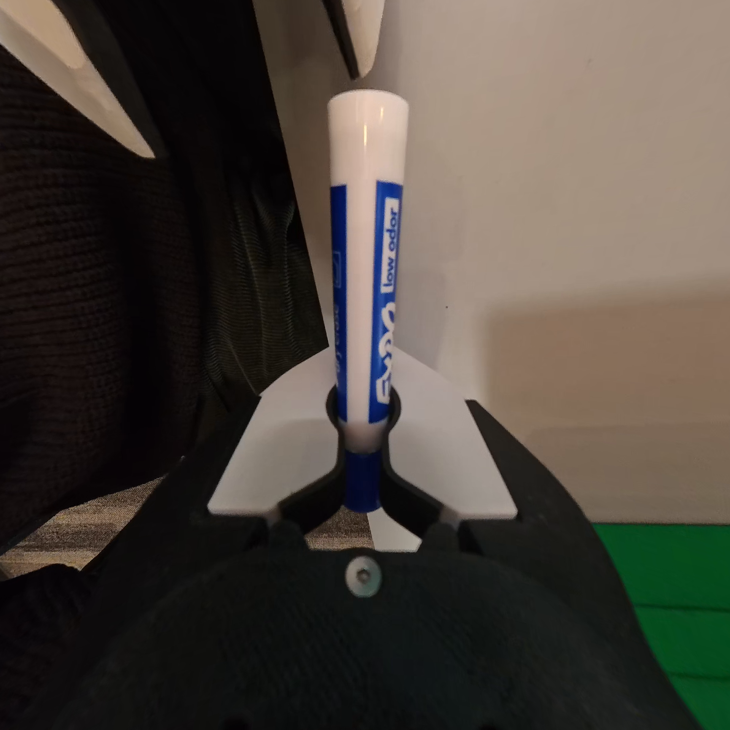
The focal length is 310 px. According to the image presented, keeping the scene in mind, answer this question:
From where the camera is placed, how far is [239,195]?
19.7 centimetres

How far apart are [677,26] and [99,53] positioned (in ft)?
0.572

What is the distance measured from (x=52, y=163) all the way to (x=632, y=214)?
0.242 m

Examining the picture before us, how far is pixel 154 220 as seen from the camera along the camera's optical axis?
6.44 inches

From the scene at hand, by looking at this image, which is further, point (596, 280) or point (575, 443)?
point (575, 443)

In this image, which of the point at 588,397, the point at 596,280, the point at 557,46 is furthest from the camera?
the point at 588,397

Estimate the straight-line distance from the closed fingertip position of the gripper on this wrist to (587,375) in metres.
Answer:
0.115

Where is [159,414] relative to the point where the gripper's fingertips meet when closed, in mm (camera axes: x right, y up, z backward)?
(-139, -41, -61)

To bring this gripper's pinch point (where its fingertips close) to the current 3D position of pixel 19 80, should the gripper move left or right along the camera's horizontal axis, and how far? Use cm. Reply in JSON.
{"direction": "left", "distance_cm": 13.0}

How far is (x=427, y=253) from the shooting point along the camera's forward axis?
0.144 metres

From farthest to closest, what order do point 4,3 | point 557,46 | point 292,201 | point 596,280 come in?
point 292,201, point 596,280, point 557,46, point 4,3

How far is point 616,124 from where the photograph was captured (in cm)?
11.7

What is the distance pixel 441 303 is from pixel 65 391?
192 mm

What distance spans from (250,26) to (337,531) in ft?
4.555

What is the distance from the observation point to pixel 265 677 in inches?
1.58

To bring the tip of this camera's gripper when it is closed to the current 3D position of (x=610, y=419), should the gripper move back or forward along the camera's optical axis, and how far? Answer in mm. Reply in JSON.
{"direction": "forward", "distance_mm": 18}

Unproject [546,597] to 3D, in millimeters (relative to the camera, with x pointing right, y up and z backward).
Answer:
(29, -37, -49)

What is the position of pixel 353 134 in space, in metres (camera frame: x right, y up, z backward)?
(-0.003, 0.050, -0.066)

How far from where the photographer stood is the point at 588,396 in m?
0.161

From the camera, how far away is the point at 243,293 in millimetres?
207

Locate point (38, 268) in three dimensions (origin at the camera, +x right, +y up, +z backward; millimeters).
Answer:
(-142, 42, -134)

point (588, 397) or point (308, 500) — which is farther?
point (588, 397)

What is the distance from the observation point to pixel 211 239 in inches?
7.55

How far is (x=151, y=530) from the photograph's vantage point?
0.060 m

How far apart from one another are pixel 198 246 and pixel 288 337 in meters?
0.077

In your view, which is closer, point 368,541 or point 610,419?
point 610,419
